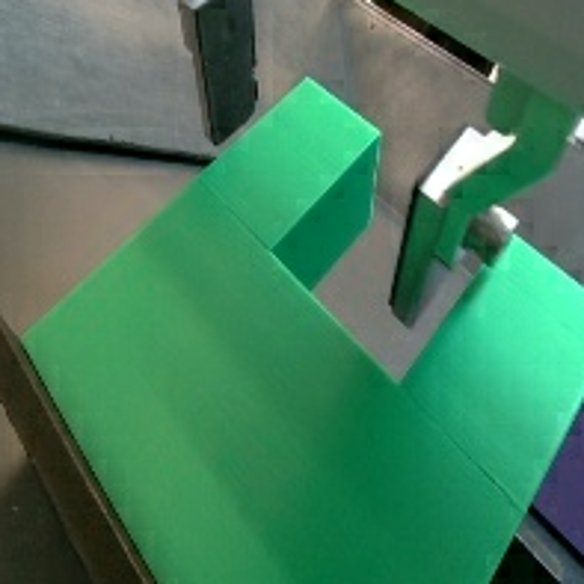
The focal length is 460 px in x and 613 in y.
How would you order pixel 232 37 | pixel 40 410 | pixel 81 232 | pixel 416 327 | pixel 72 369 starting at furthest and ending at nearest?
pixel 416 327
pixel 81 232
pixel 232 37
pixel 72 369
pixel 40 410

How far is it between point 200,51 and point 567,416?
119 millimetres

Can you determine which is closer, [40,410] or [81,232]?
[40,410]

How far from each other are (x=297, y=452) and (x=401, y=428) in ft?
0.08

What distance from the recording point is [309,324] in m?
0.12

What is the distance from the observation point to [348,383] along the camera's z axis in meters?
0.11

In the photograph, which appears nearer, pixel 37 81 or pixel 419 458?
pixel 419 458

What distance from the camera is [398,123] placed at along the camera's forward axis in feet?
1.89

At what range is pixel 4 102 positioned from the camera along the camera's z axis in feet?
0.76

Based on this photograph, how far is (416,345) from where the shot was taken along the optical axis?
30.9 cm

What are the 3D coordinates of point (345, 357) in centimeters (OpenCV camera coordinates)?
(1.3, 1.2, 11.2)

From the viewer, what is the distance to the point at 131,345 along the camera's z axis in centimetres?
11.4

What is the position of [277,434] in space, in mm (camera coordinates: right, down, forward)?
(-3, 24, 103)

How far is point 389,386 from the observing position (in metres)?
0.11

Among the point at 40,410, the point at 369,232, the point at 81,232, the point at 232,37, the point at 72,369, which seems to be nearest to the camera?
the point at 40,410

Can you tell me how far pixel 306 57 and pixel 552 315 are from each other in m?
0.44

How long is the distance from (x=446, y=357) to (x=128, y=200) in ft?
0.67

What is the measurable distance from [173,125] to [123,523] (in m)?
0.27

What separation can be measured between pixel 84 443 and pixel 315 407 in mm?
53

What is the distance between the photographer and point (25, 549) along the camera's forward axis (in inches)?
4.30

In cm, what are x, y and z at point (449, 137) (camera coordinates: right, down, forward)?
(18.4, -13.6, 54.3)

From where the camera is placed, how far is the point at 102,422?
0.10 meters

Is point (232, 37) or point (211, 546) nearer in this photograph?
point (211, 546)
